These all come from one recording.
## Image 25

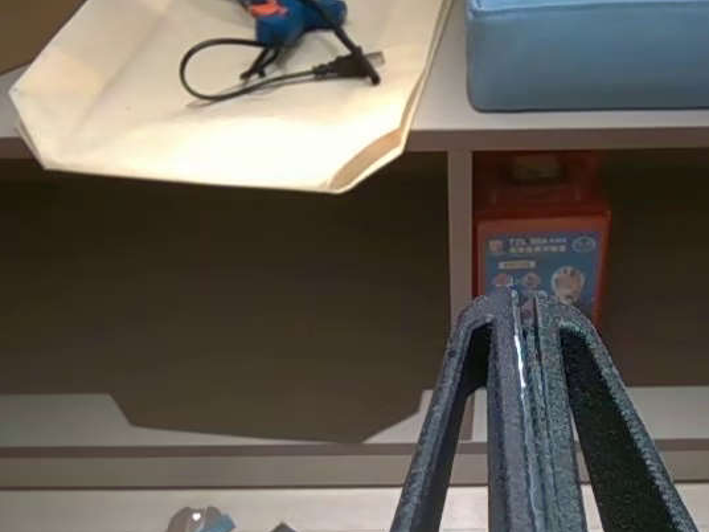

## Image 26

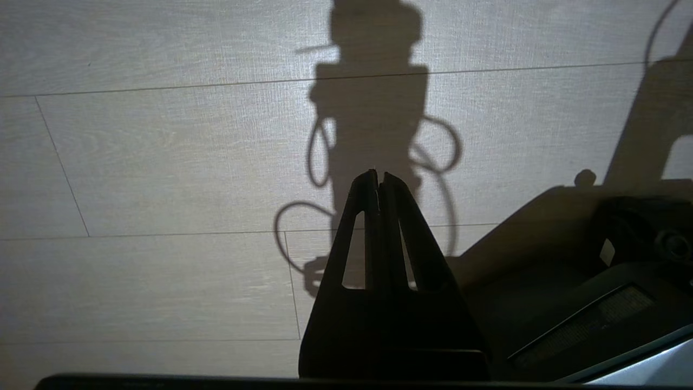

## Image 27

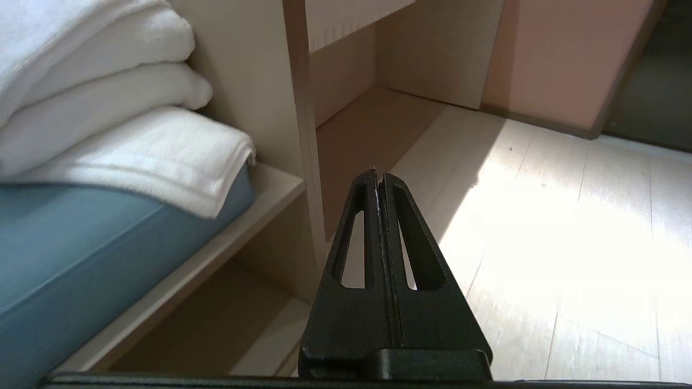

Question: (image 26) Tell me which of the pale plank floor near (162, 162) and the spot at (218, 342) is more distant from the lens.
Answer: spot at (218, 342)

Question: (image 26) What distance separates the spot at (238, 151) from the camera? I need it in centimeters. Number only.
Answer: 44.6

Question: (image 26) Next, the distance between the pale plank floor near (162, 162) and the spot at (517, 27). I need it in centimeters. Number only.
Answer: 45.6

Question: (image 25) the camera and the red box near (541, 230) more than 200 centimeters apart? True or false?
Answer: False

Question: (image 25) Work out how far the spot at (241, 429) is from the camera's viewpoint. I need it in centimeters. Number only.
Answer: 90.0

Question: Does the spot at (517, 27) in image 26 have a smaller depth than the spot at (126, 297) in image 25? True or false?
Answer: True

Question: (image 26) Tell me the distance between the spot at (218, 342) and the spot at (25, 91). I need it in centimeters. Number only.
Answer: 43.7

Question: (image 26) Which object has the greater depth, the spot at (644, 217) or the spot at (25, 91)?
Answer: spot at (25, 91)

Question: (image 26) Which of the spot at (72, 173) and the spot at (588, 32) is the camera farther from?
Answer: spot at (72, 173)

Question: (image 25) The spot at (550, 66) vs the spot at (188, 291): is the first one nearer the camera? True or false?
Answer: True

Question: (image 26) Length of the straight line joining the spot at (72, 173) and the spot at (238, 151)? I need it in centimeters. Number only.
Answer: 23.3

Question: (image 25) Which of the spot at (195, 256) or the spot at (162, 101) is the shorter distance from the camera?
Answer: spot at (162, 101)

